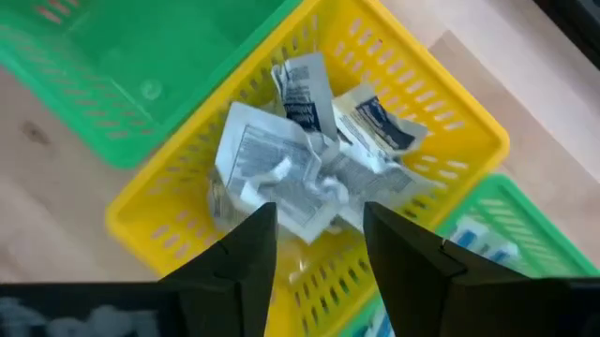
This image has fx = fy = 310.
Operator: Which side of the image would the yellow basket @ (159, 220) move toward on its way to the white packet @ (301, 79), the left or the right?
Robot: right
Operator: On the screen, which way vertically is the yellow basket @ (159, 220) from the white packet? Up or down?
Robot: down
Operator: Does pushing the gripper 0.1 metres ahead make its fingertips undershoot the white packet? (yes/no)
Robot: no
